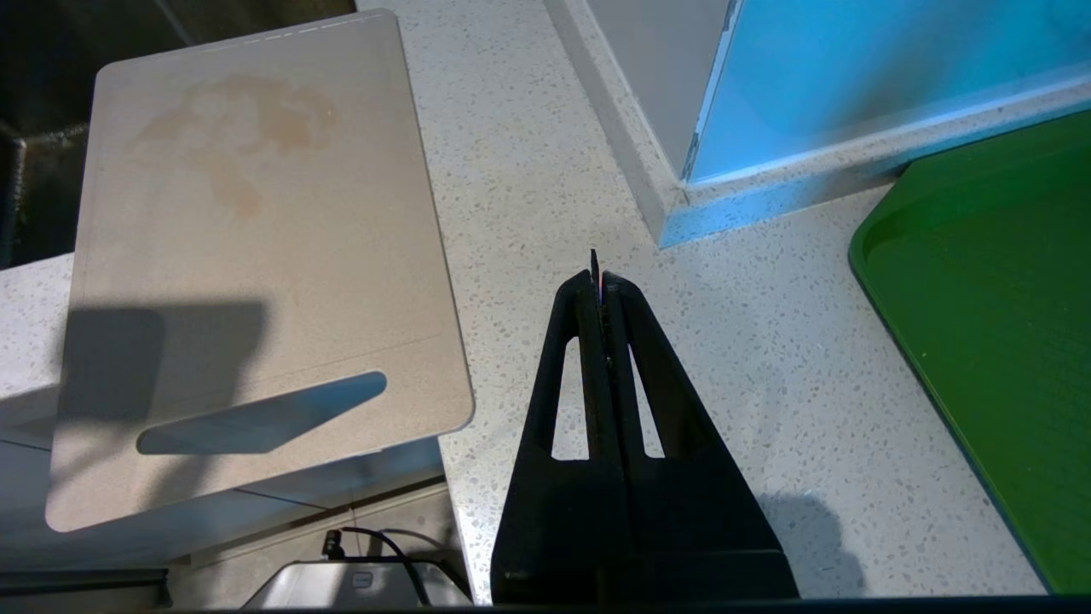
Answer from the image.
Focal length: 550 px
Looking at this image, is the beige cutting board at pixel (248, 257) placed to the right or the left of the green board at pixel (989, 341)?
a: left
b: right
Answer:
a
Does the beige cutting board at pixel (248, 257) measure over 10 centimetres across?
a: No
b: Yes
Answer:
b
